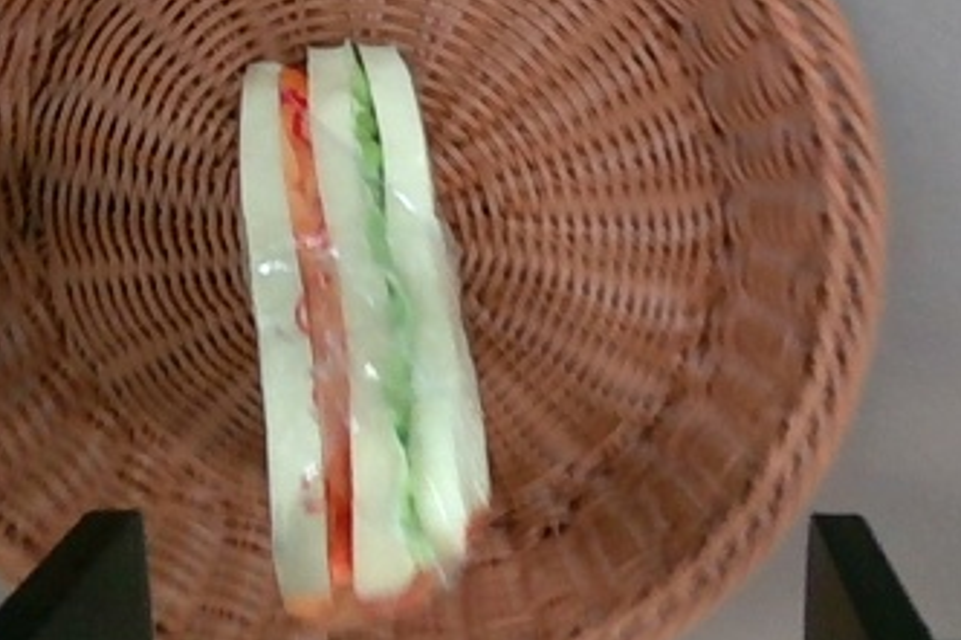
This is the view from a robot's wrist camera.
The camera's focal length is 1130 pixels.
How far left or right of the fingertips is the sandwich at pixel [377, 473] (inches)? 1.3 inches to the left
Along the gripper's pointing direction, how far is the fingertip plane from the sandwich at pixel [377, 473] (inches)? Approximately 3.7 inches
